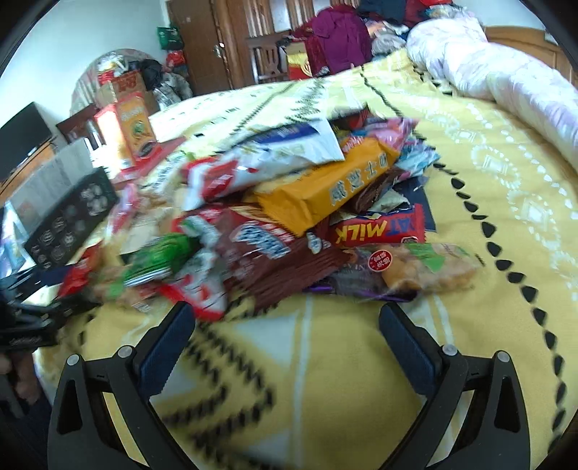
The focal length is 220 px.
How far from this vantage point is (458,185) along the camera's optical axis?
0.589 ft

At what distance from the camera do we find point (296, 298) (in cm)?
12.2

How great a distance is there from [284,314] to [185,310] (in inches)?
2.02

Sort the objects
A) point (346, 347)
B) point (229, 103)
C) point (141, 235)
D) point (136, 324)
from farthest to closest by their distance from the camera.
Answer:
point (229, 103)
point (141, 235)
point (136, 324)
point (346, 347)

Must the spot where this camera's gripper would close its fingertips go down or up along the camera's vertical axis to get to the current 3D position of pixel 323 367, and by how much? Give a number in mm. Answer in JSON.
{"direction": "down", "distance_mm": 20}

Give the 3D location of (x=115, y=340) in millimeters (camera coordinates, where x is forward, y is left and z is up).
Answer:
(102, 114, -66)

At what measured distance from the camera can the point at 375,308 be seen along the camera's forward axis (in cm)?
10.6

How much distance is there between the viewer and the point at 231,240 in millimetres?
116

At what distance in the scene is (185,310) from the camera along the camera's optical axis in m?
0.095

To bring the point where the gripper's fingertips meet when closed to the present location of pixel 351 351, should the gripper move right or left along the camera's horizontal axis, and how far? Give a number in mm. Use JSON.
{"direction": "right", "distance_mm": 28}

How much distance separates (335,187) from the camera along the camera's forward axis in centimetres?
11.7

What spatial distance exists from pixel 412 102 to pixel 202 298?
56.9 cm

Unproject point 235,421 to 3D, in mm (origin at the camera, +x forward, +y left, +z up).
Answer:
(74, 24, -82)

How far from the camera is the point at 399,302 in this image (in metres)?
0.104

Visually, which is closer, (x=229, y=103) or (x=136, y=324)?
(x=136, y=324)

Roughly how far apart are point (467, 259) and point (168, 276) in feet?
0.628

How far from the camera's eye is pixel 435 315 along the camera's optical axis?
95 mm

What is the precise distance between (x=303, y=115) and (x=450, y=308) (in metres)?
0.442

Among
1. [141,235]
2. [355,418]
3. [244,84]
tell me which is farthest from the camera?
[244,84]

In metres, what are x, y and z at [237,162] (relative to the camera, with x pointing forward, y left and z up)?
(0.133, 0.033, 0.050)

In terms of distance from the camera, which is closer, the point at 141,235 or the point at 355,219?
the point at 355,219

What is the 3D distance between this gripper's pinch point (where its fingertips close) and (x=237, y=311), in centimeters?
3.2

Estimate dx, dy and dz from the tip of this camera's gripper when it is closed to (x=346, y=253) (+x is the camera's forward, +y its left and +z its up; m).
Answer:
(0.006, -0.035, 0.028)

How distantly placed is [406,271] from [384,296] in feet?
0.060

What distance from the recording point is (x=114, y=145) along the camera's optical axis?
301 millimetres

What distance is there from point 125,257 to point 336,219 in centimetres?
19.8

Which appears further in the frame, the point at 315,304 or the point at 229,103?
the point at 229,103
